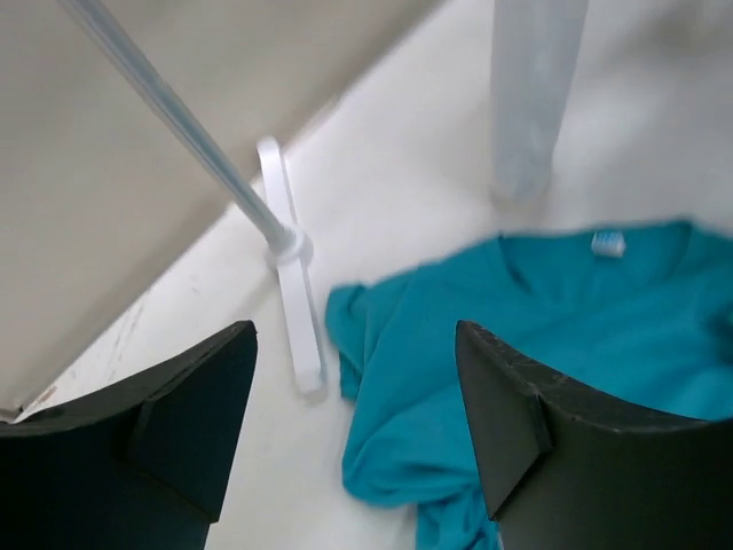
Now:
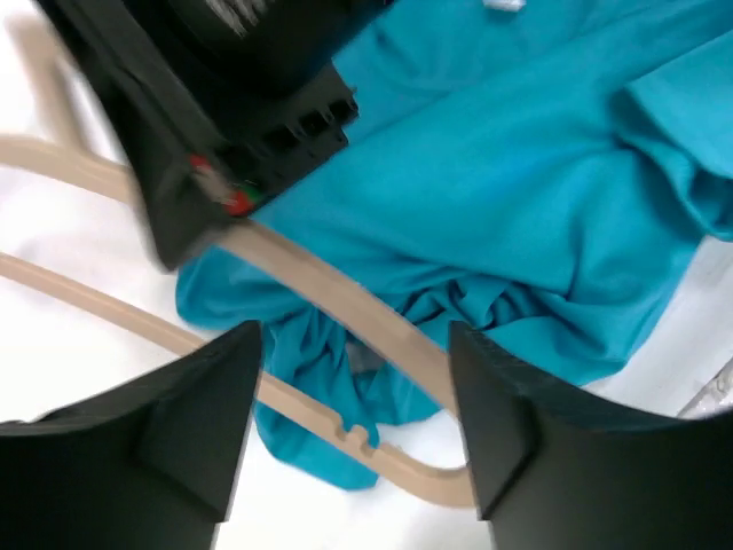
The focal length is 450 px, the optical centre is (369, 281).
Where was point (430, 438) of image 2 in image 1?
out of view
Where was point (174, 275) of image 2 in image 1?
[335, 453]
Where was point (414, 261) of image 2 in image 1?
hidden
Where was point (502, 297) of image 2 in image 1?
hidden
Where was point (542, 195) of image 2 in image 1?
[668, 404]
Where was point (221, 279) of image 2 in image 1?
[385, 460]
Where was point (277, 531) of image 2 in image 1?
out of view
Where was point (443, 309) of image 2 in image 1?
hidden
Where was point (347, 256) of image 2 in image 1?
hidden
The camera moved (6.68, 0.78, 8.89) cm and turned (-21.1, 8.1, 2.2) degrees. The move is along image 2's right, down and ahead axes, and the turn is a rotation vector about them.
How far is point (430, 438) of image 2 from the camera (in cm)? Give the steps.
Same point in image 1: out of view, so can't triangulate
Depth ≈ 32.0 cm
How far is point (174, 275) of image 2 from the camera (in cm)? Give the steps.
Same point in image 1: (335, 453)
Lens distortion: small
With the camera's turn undone = (335, 453) rotated by (21.1, -8.1, -2.2) degrees = (277, 283)
Parallax in x = 277 − 174 = 103 px
Pixels from centre = 277 − 369 = -92 px
Depth = (focal length × move right − pixels from centre × move ahead) / parallax = (450 × 6.68 − (-92) × 8.89) / 103 = (3006 − (-817.88)) / 103 = 3823.88 / 103 = 37.1 cm
